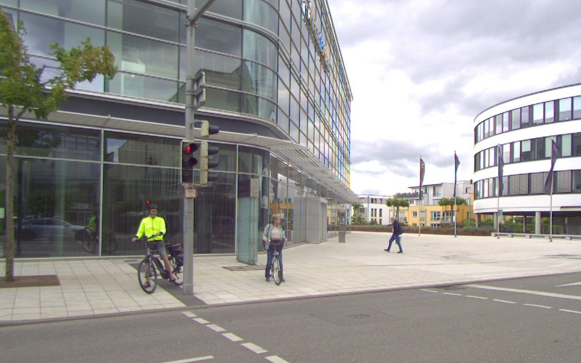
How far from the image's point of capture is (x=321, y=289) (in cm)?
992

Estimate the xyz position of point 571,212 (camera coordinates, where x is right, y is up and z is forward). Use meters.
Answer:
(35.30, -3.77, 54.98)

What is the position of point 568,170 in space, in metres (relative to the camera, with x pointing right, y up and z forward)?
(29.01, 1.07, 45.91)

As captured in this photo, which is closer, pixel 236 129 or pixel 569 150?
pixel 236 129

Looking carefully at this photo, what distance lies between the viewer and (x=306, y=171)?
96.6 feet

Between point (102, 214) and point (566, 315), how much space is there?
1328cm

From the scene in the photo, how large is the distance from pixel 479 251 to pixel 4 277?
20.6 meters

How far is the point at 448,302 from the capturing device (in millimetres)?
8329

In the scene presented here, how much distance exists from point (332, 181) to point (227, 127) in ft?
66.0

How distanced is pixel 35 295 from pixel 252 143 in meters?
10.5

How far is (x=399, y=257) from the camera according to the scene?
17736 mm

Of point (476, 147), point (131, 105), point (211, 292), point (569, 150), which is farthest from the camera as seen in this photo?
point (476, 147)

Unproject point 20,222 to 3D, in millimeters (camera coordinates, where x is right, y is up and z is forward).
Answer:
(-8212, -1204, 13541)

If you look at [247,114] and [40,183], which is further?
[247,114]

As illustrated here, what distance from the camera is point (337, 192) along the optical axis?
4678 centimetres

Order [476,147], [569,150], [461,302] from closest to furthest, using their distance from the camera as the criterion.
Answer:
1. [461,302]
2. [569,150]
3. [476,147]

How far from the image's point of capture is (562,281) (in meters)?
11.5

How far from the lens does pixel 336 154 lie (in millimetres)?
42302

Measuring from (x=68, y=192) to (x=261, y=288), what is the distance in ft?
26.7

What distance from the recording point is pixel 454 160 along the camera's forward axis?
47.8 m

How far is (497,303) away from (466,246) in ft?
64.1

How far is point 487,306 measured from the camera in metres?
7.65

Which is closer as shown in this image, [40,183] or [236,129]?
[40,183]
